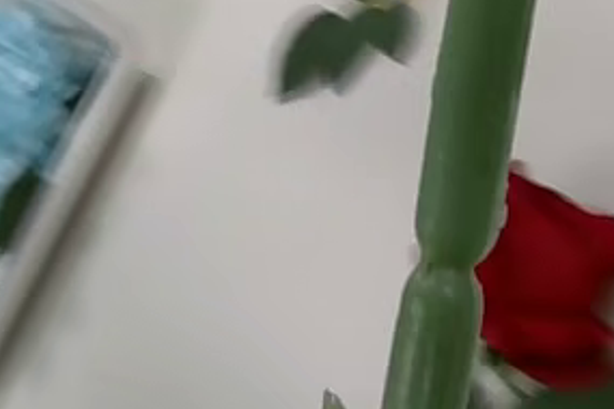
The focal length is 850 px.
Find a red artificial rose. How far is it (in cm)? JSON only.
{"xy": [548, 280], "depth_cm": 29.3}
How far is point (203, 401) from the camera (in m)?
0.49
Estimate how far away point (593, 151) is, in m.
0.37
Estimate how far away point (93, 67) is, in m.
0.78
